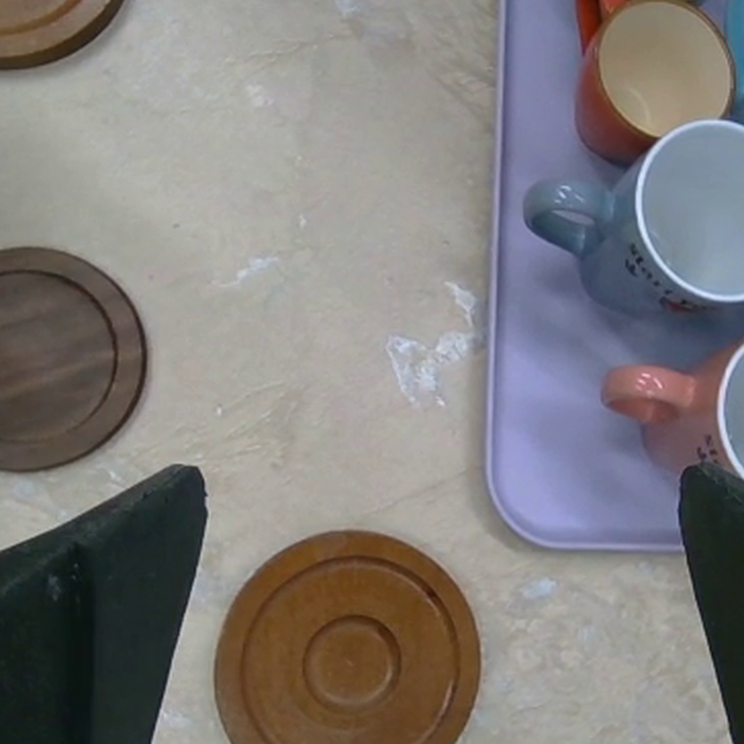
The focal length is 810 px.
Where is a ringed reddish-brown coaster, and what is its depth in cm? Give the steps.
Position in the image: (348, 638)
Edges: (215, 668), (479, 668)
Apparent span = 479 − 215 = 264 px
Actual span ≈ 10.8 cm
Depth = focal length × actual span ÷ apparent span = 810 × 10.8 ÷ 264 = 33.1 cm
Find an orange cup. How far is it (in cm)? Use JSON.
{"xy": [659, 64], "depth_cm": 33.4}
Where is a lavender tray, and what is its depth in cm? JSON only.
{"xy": [571, 475], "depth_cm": 36.3}
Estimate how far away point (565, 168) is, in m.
0.376
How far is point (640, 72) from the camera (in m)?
0.332
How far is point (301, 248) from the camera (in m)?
0.350
